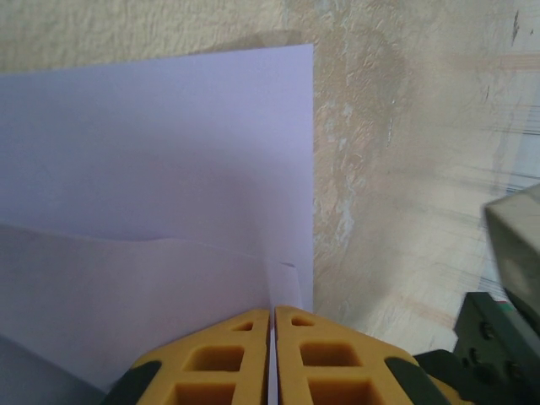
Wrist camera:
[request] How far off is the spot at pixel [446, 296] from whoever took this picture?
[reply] The photo places the spot at pixel [446, 296] at a depth of 35.2 centimetres.
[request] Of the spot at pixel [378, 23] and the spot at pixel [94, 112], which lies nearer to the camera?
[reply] Measured from the camera, the closer of the spot at pixel [378, 23] and the spot at pixel [94, 112] is the spot at pixel [94, 112].
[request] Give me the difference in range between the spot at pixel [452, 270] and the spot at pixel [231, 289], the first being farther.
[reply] Along the optical axis, the spot at pixel [452, 270] lies beyond the spot at pixel [231, 289] by 25.7 centimetres.
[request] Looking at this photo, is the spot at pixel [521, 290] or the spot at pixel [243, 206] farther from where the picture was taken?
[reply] For the spot at pixel [521, 290] versus the spot at pixel [243, 206], the deeper object is the spot at pixel [521, 290].
